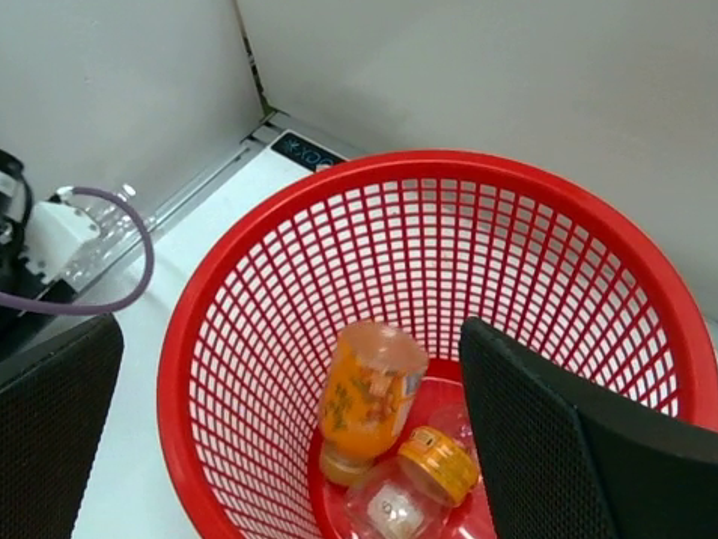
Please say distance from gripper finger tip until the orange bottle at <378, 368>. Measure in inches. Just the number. 9.3
